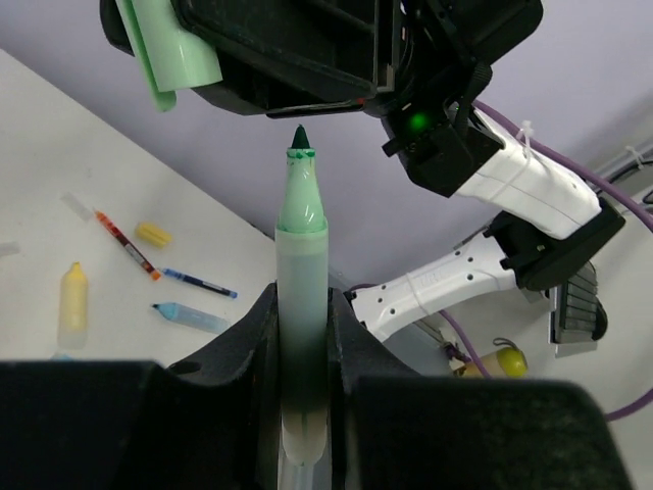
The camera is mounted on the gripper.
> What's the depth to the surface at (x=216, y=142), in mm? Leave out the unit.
689
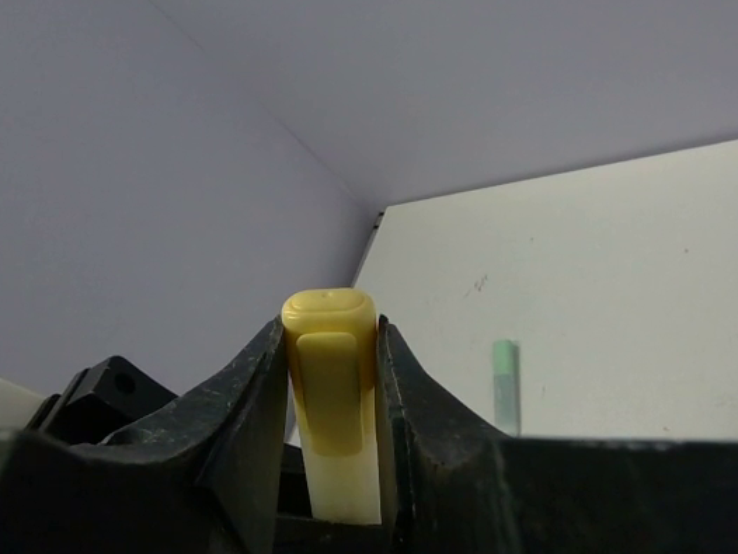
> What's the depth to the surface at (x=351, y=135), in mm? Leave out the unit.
848
